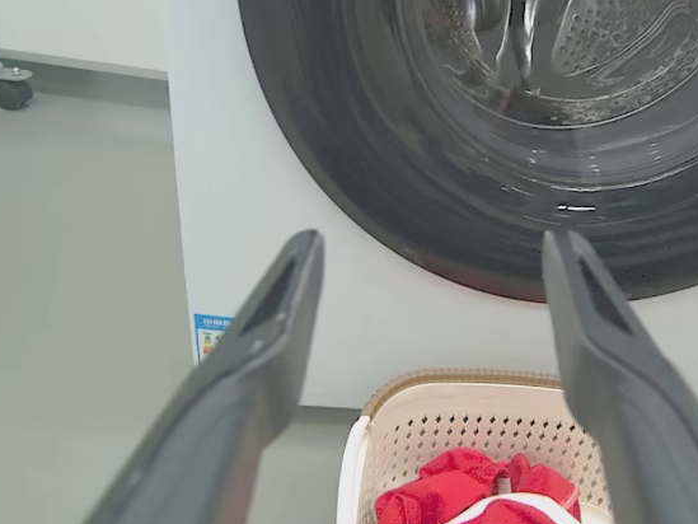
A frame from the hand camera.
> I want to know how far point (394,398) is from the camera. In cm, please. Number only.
54.6
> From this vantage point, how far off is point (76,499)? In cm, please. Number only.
59.5
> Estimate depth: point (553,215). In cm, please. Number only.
49.0
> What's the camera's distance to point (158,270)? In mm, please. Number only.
851
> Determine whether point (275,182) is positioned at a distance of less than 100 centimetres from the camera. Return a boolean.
True
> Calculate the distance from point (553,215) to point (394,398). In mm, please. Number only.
208
